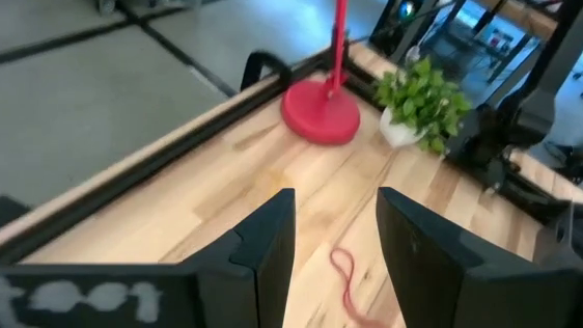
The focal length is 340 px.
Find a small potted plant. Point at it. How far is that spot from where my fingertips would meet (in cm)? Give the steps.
Where the fingertips would meet: at (340, 203), depth ~ 11.0 cm
Small potted plant: at (425, 104), depth ~ 54.7 cm
Forward = object depth - fingertip depth = 54.7 - 11.0 = 43.7 cm
Right of the fingertips ~ 18.0 cm
Down from the fingertips ~ -8.5 cm
Straight-line distance = sqrt(forward**2 + right**2 + down**2) = sqrt(43.7**2 + 18.0**2 + (-8.5)**2) = 48.0 cm
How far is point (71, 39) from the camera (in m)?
1.763
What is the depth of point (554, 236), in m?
0.545
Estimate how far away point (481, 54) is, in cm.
284.0
